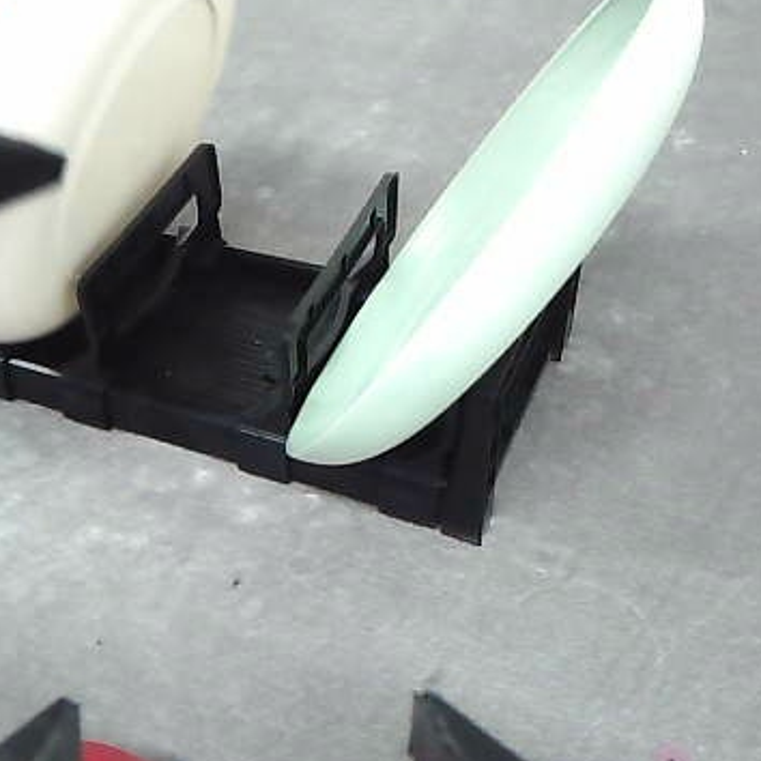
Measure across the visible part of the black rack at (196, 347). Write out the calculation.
Physical span ≈ 12.5 cm
Edge pixels: (114, 426), (199, 146)
Span in pixels = √((199 − 114)² + (426 − 146)²) = 293 px
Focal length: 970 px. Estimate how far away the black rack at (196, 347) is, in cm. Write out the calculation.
Distance = focal length × physical span / span in pixels = 970 × 12.5 / 293 = 41.4 cm
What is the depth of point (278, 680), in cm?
33.9
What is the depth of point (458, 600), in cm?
35.0
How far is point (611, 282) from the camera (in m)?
0.443
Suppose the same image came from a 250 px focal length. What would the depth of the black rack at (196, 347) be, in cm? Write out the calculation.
Distance = focal length × physical span / span in pixels = 250 × 12.5 / 293 = 10.7 cm
